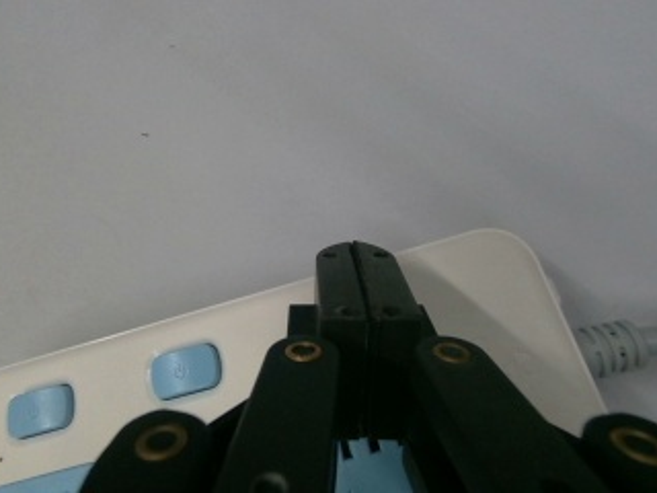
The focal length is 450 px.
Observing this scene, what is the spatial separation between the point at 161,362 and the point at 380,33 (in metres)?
0.143

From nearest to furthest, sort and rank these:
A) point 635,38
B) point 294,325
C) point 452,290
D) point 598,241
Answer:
point 294,325 < point 452,290 < point 598,241 < point 635,38

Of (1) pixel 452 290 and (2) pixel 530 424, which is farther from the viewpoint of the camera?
(1) pixel 452 290

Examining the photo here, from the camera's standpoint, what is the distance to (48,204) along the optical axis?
0.173 m

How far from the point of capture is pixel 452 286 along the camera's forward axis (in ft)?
0.365

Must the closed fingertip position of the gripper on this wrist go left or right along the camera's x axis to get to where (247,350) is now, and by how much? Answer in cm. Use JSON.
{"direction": "left", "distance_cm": 2.4}

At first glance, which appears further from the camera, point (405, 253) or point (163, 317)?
point (163, 317)

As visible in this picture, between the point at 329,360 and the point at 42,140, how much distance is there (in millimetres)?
181

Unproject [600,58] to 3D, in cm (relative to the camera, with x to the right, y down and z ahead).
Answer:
(9.3, -6.4, 15.6)

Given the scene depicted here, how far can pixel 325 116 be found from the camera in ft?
0.545

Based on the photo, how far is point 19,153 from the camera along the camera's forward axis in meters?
0.184

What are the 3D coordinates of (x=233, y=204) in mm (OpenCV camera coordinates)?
(-35, -15, 160)

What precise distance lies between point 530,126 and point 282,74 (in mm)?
93

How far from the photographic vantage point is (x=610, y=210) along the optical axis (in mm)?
139

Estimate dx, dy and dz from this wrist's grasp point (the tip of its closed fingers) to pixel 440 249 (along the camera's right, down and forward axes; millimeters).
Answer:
(25, -6, 2)

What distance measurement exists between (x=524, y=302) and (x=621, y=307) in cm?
4.3

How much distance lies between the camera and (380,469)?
80 millimetres

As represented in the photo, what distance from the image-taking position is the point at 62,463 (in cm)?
11.0

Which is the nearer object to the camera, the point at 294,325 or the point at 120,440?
the point at 120,440

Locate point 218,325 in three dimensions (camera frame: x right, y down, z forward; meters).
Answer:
(-0.029, 0.021, 0.116)

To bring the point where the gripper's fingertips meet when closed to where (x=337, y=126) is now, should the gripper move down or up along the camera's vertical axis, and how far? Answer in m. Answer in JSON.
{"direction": "up", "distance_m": 0.050}

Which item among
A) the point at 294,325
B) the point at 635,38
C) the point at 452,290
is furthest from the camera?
the point at 635,38

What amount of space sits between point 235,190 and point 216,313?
5.8cm

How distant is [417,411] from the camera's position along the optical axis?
0.237ft

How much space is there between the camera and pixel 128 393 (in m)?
0.113

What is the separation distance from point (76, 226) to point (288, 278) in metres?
0.088

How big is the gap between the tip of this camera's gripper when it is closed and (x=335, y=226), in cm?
4.0
